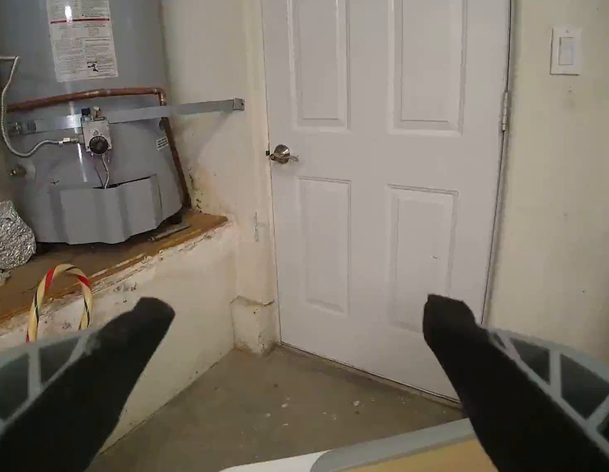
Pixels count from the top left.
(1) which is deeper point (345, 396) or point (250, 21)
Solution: point (345, 396)
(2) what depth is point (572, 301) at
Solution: roughly 3.6 feet
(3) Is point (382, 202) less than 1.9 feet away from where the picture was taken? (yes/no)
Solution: no
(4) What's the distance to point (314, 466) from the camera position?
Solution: roughly 1.2 feet
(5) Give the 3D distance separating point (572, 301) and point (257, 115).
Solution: roughly 3.9 feet
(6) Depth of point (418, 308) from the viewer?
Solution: roughly 4.6 feet
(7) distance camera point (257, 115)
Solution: roughly 4.8 feet
